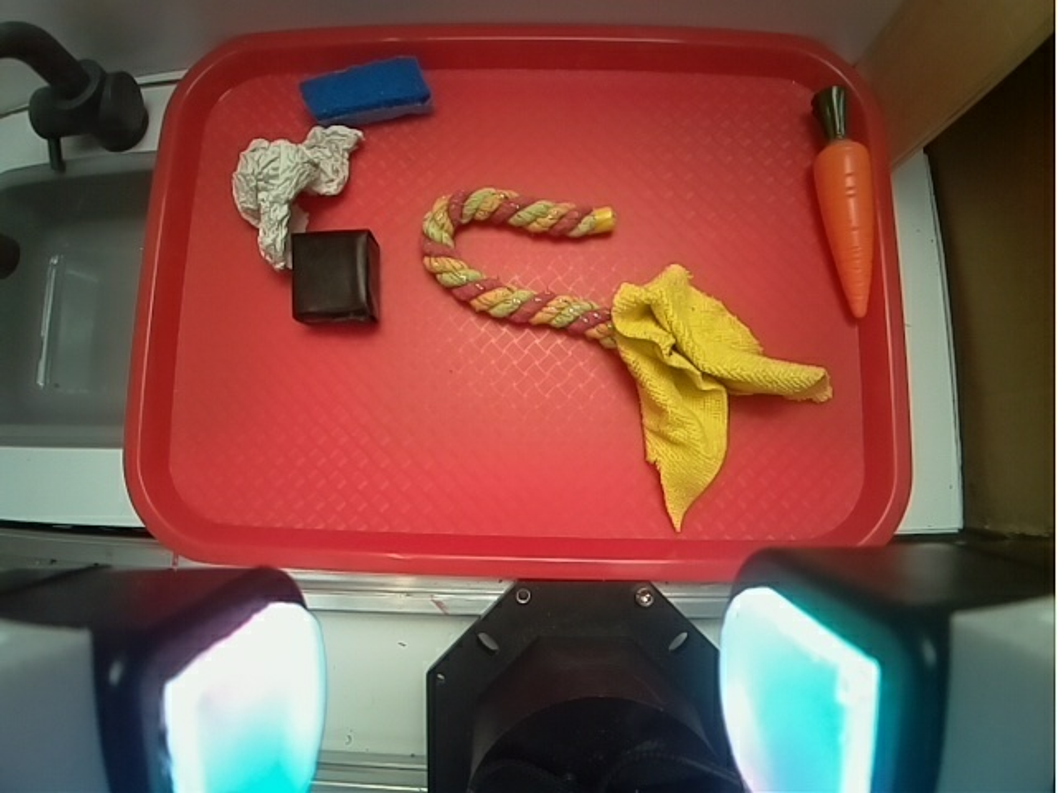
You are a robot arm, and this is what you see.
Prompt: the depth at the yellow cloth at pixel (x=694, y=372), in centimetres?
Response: I'd say 28.3 centimetres.

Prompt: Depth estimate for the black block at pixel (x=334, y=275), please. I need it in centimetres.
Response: I'd estimate 29.8 centimetres.

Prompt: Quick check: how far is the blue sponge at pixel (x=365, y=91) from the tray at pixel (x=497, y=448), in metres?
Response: Just about 0.229 metres.

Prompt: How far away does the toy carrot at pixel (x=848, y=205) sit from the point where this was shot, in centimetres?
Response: 30.0 centimetres or so.

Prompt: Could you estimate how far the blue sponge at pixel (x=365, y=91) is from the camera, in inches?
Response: Somewhere near 12.7 inches.

